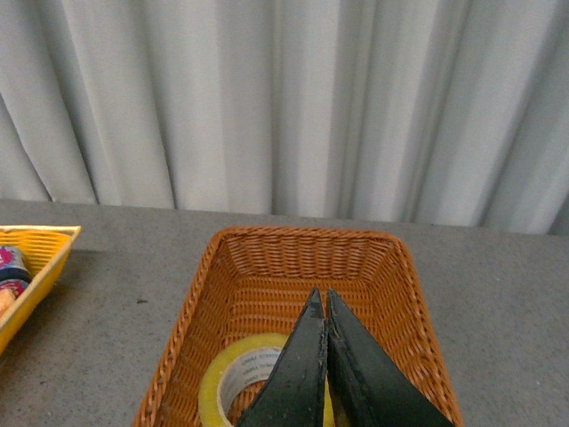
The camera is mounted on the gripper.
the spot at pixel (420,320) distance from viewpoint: 0.340m.
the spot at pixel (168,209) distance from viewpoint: 0.622m.
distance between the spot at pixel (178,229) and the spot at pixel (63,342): 0.229m.
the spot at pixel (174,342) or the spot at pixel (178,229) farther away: The spot at pixel (178,229).
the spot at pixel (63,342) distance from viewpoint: 0.391m.
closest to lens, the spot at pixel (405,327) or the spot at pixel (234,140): The spot at pixel (405,327).
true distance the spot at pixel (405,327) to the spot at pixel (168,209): 0.440m.
